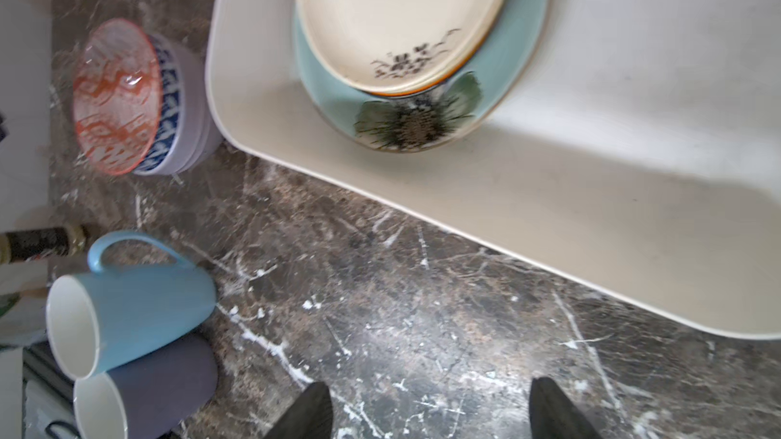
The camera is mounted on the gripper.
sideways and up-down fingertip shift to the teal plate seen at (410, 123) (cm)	left 1.2, up 3.4
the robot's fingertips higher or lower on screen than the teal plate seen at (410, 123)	lower
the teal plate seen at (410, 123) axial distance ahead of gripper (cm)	18.3
